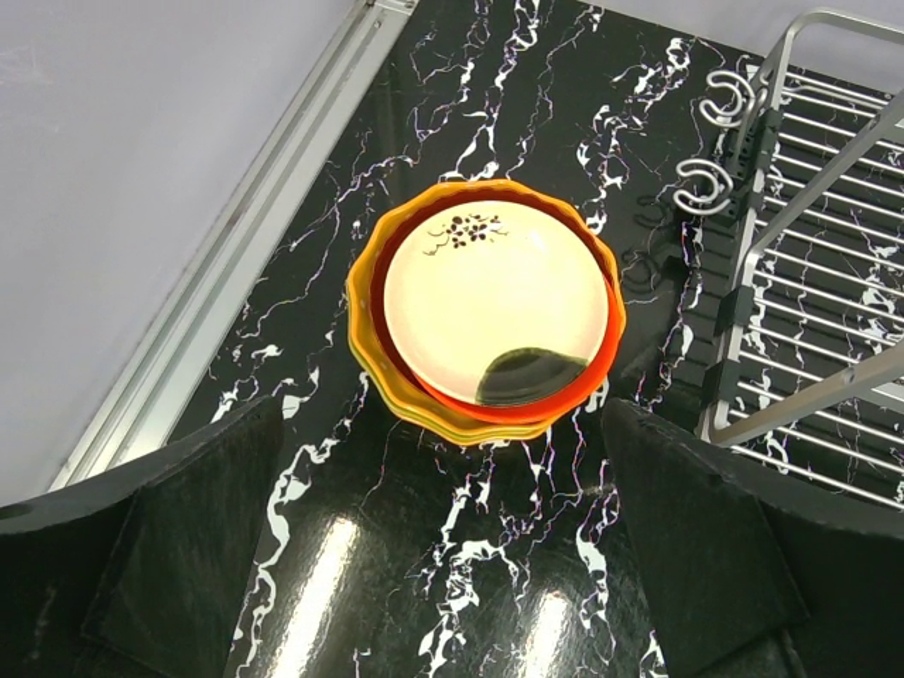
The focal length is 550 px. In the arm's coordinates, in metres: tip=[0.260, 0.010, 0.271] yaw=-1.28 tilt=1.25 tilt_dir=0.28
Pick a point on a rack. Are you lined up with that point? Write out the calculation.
Rack: at (842, 387)
Going straight down, the gripper lands at: (436, 508)
Offset right in the image ≈ 0.164 m
Offset up in the image ≈ 0.031 m
Image right, in the arm's axes = (cos(yaw), sin(yaw)) = (cos(-1.28), sin(-1.28)) = (0.287, -0.958)
Image up, in the arm's axes = (-sin(yaw), cos(yaw)) = (0.958, 0.287)
Move = offset right × image right + offset up × image up = 0.164 × (0.287, -0.958) + 0.031 × (0.958, 0.287) = (0.077, -0.148) m
Goal = tip + move = (0.260, 0.010) + (0.077, -0.148) = (0.337, -0.138) m
Distance to move = √(0.077² + (-0.148)²) = 0.167 m
Lined up (within 0.02 m)? 0.167 ≥ 0.02, so no
